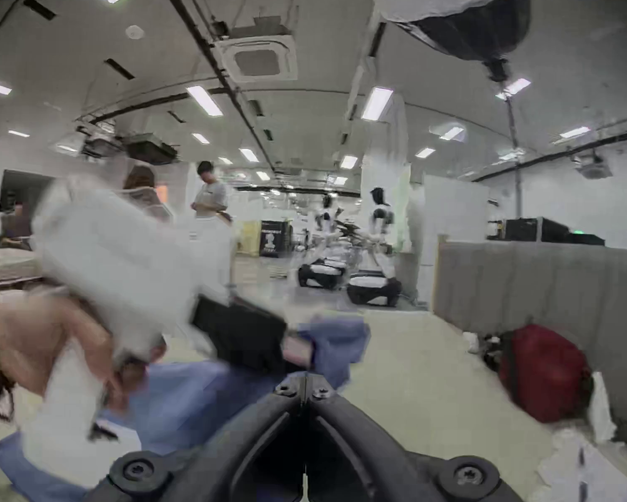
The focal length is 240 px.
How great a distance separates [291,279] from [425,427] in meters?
4.257

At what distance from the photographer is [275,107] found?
6.223 meters

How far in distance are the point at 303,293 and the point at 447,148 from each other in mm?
6474

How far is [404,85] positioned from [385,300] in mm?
5477

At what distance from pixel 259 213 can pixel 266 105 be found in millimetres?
3389

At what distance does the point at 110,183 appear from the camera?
18.459 feet

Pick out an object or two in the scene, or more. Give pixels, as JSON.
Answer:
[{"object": "red bag", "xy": [539, 370]}]

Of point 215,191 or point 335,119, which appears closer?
point 215,191

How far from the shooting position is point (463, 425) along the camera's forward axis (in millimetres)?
281

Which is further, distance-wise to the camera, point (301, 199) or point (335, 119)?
point (301, 199)

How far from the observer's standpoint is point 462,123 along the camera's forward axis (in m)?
5.899

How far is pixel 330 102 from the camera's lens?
593.7cm

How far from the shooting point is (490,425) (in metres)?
0.266

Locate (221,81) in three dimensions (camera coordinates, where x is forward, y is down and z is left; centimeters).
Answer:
(346.7, -314.2, 165.4)

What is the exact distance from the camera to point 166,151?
5884 mm

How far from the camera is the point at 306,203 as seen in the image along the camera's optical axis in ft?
24.979

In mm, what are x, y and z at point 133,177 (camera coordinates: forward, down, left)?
(1095, -447, 1038)

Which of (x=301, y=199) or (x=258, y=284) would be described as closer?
(x=258, y=284)
